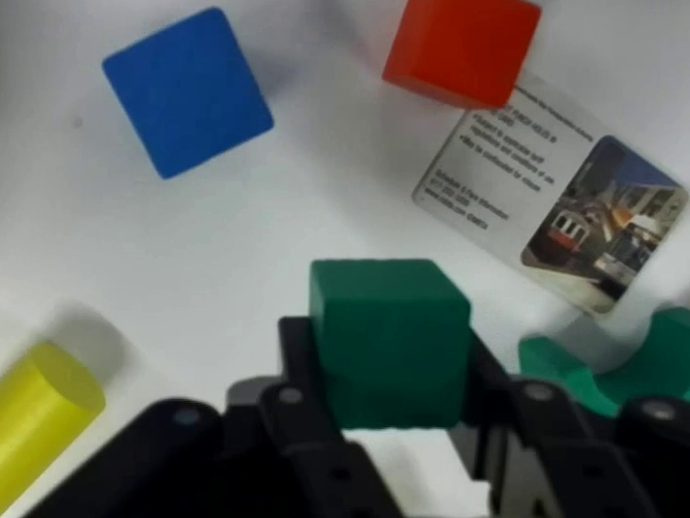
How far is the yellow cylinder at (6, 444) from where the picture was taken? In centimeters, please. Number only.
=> 21.3
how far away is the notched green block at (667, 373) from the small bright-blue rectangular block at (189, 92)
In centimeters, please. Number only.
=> 18.3
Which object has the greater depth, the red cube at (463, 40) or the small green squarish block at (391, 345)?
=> red cube
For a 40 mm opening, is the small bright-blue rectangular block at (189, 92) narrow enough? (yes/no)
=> Yes.
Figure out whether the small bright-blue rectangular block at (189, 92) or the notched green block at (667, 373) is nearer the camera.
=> small bright-blue rectangular block
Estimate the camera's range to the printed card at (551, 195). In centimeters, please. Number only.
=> 23.4
